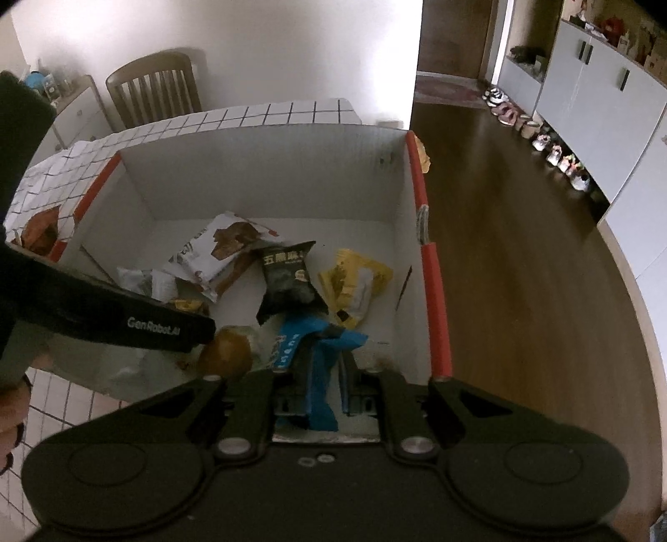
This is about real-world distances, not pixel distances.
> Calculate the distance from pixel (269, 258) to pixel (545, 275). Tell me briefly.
About 133.8 cm.
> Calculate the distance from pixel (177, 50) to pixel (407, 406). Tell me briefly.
About 126.8 cm.
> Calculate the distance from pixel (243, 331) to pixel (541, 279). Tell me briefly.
About 133.4 cm.
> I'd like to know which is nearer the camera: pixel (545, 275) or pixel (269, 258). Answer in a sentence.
Pixel (269, 258) sits closer.
